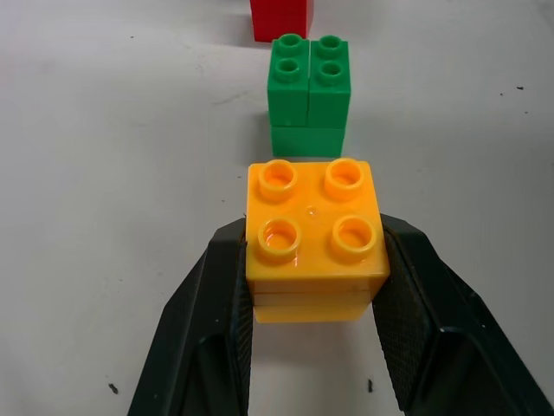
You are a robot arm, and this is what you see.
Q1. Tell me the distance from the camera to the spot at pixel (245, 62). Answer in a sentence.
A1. That's 7 in.

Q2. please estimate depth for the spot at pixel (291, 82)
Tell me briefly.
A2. Approximately 5 in.

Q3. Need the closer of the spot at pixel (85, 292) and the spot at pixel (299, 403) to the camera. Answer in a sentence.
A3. The spot at pixel (299, 403) is nearer.

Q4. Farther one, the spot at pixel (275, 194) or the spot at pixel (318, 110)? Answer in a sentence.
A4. The spot at pixel (318, 110) is the farther one.

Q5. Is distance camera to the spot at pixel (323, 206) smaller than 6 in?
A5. Yep.

